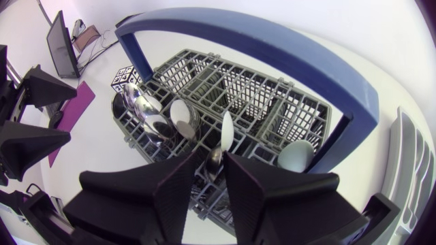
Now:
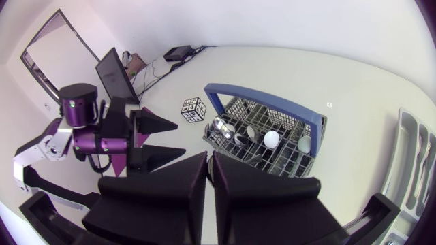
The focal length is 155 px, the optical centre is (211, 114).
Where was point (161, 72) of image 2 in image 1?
[109, 42]
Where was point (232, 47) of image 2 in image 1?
hidden
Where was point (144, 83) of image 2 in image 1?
[90, 54]
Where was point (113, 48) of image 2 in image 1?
[60, 12]
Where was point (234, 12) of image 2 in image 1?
out of view
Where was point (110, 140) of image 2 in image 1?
out of view
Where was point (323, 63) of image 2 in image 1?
hidden
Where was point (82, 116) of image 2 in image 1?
out of view
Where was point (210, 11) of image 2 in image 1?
out of view
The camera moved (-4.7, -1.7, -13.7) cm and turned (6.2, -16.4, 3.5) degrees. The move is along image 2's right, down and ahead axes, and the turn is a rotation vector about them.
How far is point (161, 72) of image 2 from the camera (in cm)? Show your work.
Match in image 1: (109, 42)
Lens distortion: too large to triangulate
Depth by eye: about 103.8 cm
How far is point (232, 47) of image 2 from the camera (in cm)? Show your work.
Match in image 1: hidden, so can't triangulate
Depth by eye: about 78.1 cm
